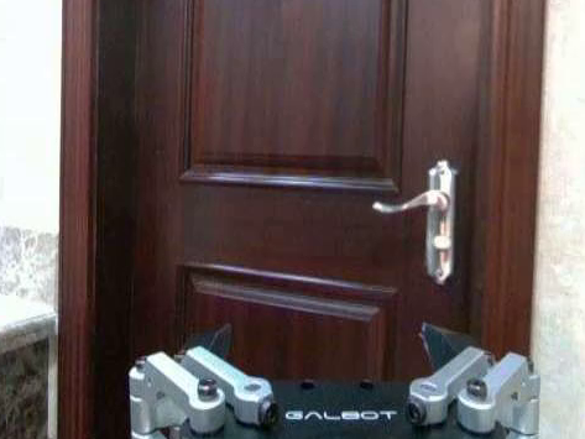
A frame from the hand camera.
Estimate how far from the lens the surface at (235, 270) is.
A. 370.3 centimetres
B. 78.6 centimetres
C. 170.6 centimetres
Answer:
B.
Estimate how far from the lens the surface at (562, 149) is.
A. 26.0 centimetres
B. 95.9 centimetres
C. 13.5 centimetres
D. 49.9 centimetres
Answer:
D.
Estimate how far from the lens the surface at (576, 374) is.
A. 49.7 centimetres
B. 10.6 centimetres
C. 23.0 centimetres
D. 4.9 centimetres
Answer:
A.
